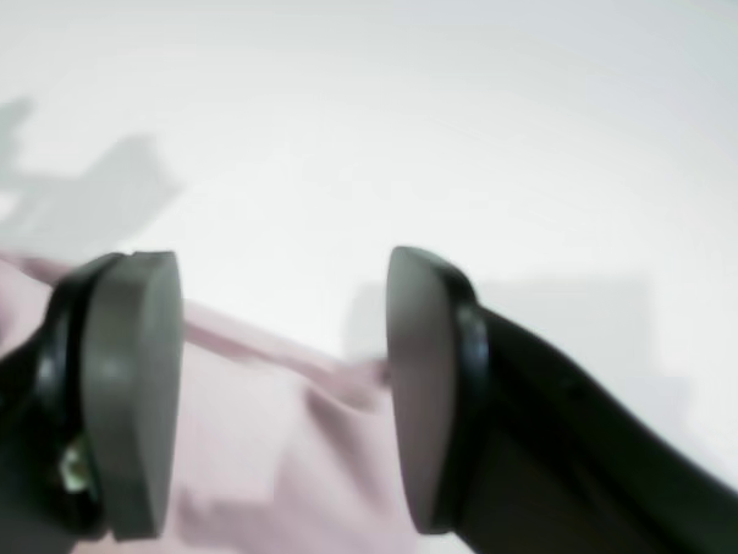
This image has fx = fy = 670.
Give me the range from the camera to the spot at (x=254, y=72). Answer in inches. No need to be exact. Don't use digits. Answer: Eleven inches.
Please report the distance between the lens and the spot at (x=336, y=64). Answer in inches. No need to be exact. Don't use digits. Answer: Eleven inches.
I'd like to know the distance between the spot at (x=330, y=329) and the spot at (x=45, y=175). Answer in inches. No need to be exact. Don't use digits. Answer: Six inches.
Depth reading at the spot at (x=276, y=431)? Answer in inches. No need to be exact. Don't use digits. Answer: Ten inches.
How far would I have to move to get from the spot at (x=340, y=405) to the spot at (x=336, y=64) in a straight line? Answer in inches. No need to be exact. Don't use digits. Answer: Six inches.
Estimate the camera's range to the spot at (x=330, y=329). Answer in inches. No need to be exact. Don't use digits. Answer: Ten inches.
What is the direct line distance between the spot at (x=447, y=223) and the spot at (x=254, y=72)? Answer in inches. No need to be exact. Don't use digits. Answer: Four inches.
